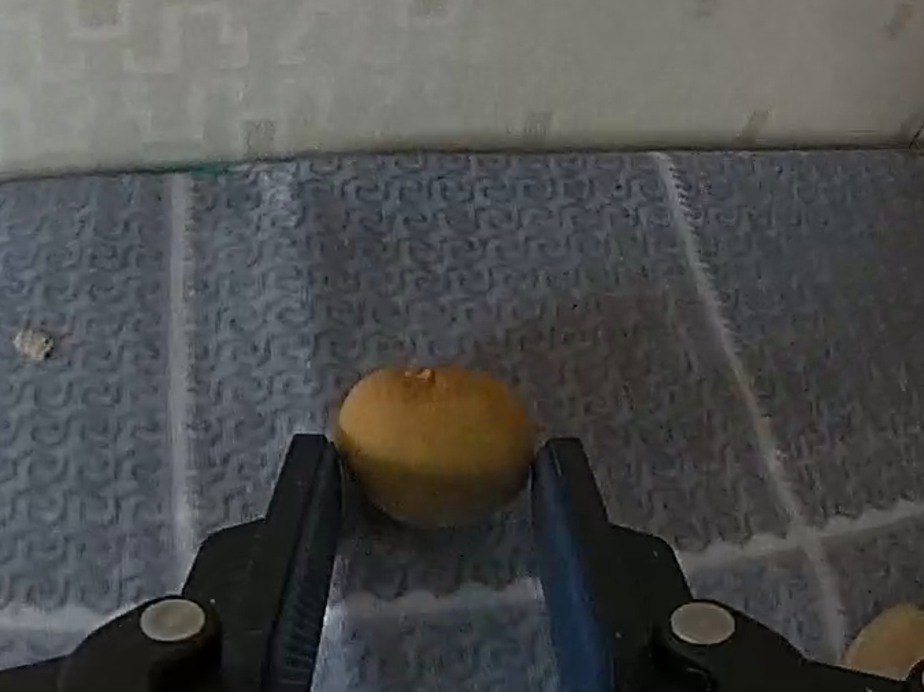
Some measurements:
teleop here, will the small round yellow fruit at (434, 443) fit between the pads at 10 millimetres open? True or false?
false
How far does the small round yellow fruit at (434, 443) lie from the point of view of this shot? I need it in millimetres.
116
